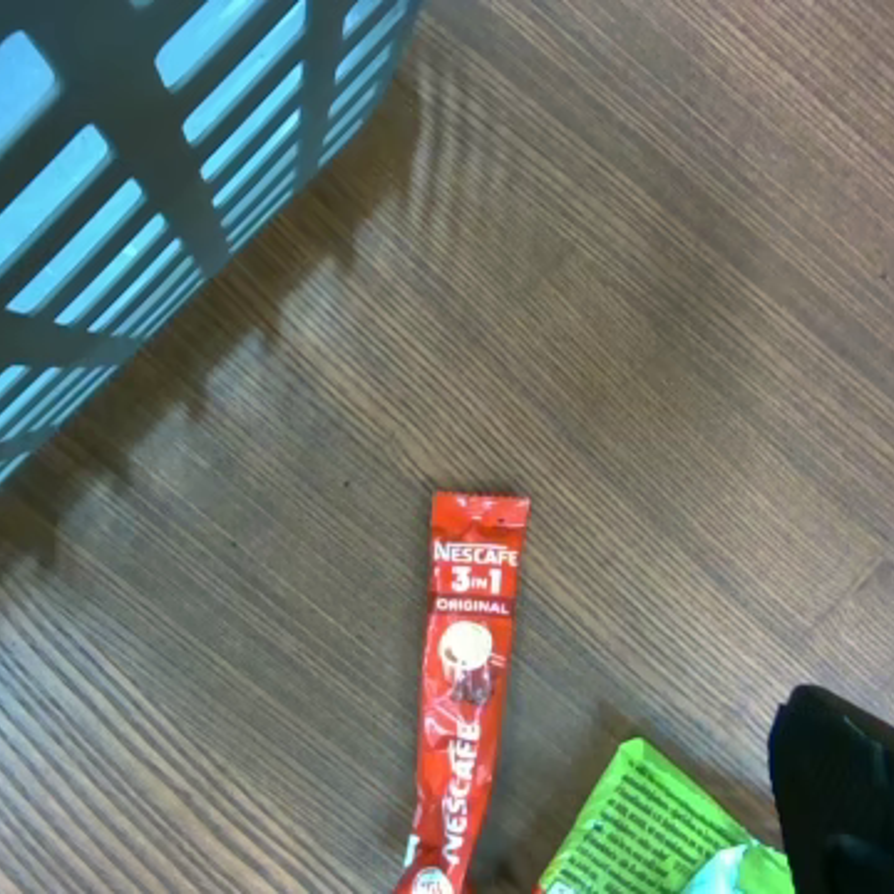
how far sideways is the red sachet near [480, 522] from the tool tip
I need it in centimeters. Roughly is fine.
Should be 4 centimeters right.
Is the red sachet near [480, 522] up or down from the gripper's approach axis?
It's down.
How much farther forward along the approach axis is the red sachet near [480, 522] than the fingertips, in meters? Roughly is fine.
0.17 meters ahead.
